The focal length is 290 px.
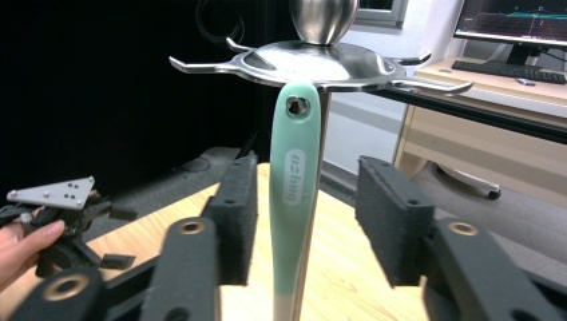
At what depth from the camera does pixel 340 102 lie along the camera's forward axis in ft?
5.38

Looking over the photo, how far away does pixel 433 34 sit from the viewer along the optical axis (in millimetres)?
1310

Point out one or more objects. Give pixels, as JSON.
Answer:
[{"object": "mint-green handle", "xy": [294, 201]}]

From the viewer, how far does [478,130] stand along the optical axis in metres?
1.25

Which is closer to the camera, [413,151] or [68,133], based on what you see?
[68,133]

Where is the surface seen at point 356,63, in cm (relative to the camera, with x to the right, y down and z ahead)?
(3.2, -4.2, 12.5)

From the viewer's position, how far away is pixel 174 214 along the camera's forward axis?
62.3 centimetres

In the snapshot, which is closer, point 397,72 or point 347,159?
point 397,72

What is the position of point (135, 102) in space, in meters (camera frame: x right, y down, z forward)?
(-0.725, -0.292, 1.430)

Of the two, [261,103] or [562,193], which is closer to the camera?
[562,193]

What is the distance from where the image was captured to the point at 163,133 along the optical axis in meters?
1.62

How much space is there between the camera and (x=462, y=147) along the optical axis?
4.313ft

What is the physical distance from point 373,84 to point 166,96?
160.5cm

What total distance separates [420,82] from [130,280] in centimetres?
11.6

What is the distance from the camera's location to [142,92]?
4.721 ft

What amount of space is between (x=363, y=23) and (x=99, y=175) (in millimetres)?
1487

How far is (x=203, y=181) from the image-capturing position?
1759mm

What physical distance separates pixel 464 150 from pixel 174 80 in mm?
1474
